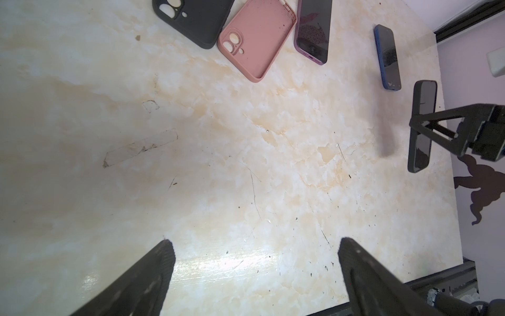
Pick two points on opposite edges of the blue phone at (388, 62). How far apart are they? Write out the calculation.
Real span ≈ 15.1 cm
Endpoints: (382, 25), (393, 90)
Apparent span = √((393 - 382)² + (90 - 25)²) = 66 px
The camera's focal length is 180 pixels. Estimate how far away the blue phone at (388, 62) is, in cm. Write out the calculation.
Depth = focal length · real span / apparent span = 180 · 15.1 / 66 = 41.2 cm
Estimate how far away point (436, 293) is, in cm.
37.0
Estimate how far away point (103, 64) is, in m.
0.171
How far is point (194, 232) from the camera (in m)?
0.190
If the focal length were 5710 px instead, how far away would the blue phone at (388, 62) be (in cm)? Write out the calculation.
Depth = focal length · real span / apparent span = 5710 · 15.1 / 66 = 1306.4 cm
